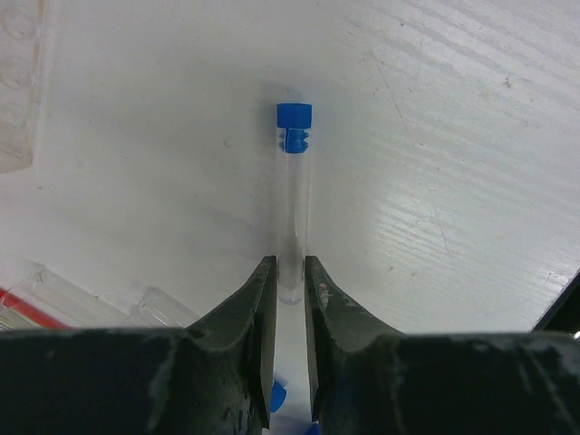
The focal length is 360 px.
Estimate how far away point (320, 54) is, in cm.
12.6
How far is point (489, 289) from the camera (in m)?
0.149
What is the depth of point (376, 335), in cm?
7.1
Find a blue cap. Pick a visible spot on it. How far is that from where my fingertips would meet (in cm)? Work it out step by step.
Where the fingertips would meet: at (289, 262), depth ≈ 14.9 cm
Blue cap: at (294, 115), depth ≈ 12.5 cm
Forward = object depth − fingertip depth = 12.5 − 14.9 = -2.4 cm
Right of the fingertips ≈ 0.2 cm
Down from the fingertips ≈ -5.5 cm
Total distance = √(forward² + right² + down²) = √((-2.4)² + 0.2² + (-5.5)²) = 6.0 cm
